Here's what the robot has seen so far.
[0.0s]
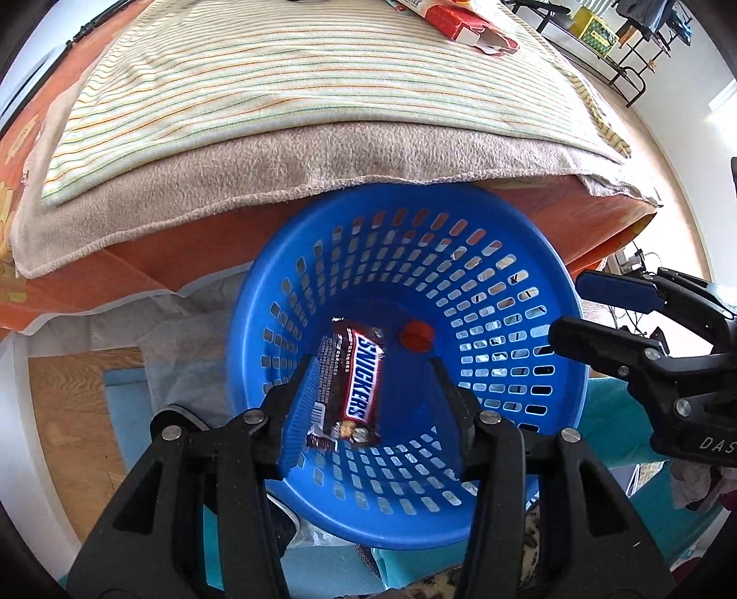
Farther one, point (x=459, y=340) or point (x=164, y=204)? point (x=459, y=340)
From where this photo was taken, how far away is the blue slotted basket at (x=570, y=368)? 18.0 centimeters
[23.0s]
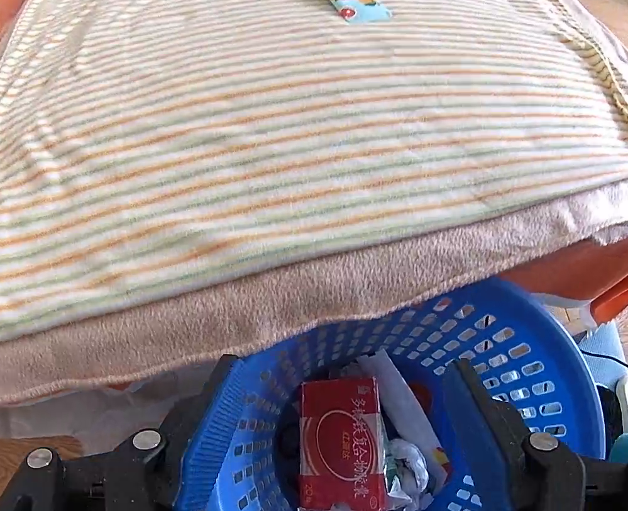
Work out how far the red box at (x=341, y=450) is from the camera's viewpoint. 33.8 centimeters
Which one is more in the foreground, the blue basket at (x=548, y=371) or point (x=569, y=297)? the blue basket at (x=548, y=371)
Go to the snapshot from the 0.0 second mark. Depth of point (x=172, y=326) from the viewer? 33.4 centimeters
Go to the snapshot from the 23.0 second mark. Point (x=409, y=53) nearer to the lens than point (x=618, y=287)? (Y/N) Y
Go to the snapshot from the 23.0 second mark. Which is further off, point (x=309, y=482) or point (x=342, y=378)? point (x=342, y=378)
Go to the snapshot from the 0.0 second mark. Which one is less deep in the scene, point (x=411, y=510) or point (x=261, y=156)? point (x=261, y=156)
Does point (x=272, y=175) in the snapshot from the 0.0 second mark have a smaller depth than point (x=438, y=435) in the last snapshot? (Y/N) Y
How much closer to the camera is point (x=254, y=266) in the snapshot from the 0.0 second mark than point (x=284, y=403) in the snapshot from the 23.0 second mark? 22.9 centimeters
